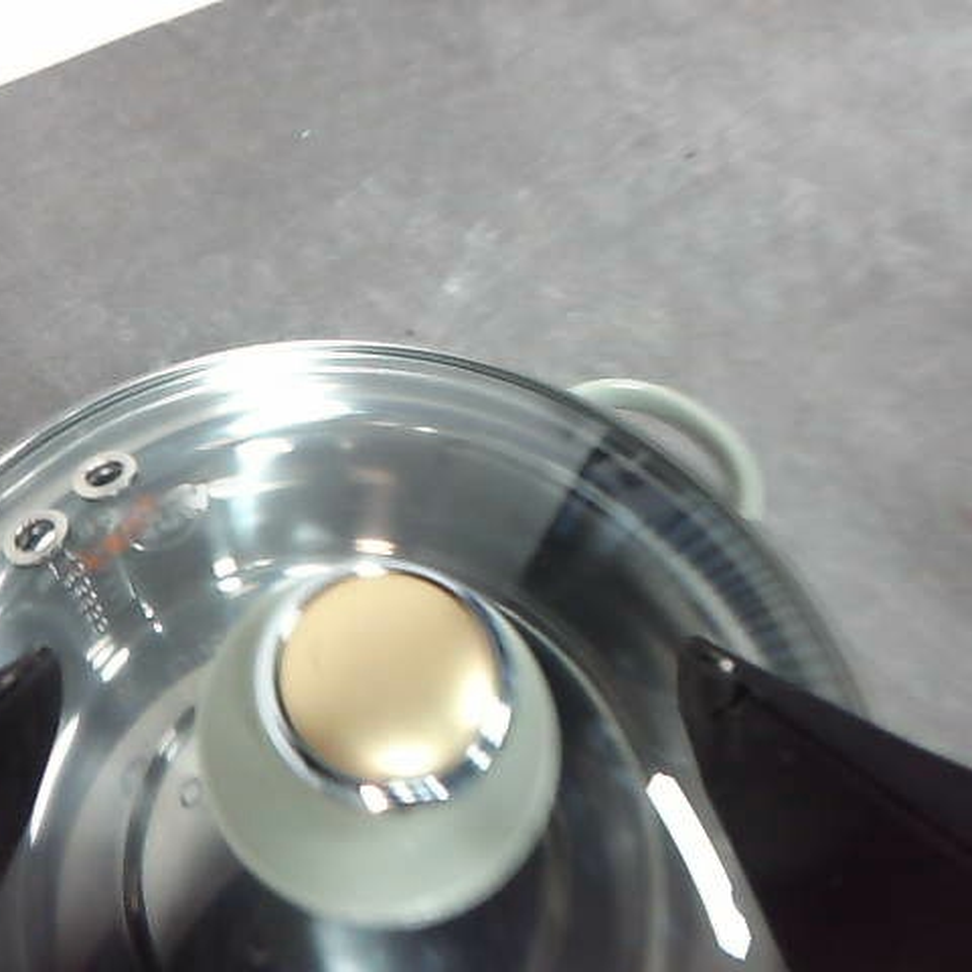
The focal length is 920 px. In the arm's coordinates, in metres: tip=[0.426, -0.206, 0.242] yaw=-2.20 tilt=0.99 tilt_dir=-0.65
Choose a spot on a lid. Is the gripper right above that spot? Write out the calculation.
Lid: at (316, 507)
Going straight down, the gripper lands at: (366, 745)
Error right in the image: about -0.013 m
Error up in the image: about 0.109 m
Image right, in the arm's axes = (cos(yaw), sin(yaw)) = (cos(-2.20), sin(-2.20)) = (-0.589, -0.808)
Image up, in the arm's axes = (-sin(yaw), cos(yaw)) = (0.808, -0.589)
Move = error right * image right + error up * image up = -0.013 * (-0.589, -0.808) + 0.109 * (0.808, -0.589) = (0.096, -0.054) m
Goal = tip + move = (0.426, -0.206) + (0.096, -0.054) = (0.522, -0.260) m
Length of the move = sqrt(0.096^2 + (-0.054)^2) = 0.110 m
Lined up (within 0.02 m)? 0.110 >= 0.02, so no
